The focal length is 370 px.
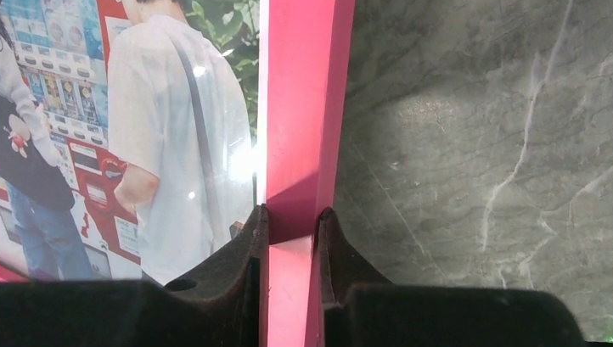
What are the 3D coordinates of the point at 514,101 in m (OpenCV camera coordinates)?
(0.086, -0.030, 0.150)

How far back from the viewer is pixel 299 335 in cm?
16.5

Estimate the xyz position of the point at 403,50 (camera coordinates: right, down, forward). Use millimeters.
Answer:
(42, -53, 157)

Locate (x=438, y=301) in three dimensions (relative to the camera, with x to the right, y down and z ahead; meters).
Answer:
(0.012, 0.011, 0.033)

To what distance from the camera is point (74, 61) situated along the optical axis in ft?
0.551

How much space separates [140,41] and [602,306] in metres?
0.260

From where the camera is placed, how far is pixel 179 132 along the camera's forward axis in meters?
0.159

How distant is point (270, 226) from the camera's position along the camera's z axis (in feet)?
0.380

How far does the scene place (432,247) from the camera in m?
0.217

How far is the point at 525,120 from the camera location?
15.3 cm

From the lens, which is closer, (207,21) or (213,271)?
(213,271)

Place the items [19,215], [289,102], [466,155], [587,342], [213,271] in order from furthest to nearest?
[19,215] > [587,342] > [466,155] > [289,102] > [213,271]

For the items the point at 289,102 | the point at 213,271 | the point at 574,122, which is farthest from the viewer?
the point at 574,122

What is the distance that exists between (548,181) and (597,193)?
19 millimetres

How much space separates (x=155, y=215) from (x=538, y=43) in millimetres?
186

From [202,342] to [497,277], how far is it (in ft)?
0.671

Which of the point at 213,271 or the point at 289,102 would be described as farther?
the point at 289,102

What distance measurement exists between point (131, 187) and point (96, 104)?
43 mm

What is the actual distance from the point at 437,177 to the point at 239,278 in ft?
0.458

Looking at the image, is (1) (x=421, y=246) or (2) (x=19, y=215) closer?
(1) (x=421, y=246)

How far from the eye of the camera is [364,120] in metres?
0.186

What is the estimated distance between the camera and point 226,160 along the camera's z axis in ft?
0.509

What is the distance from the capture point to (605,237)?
168 mm
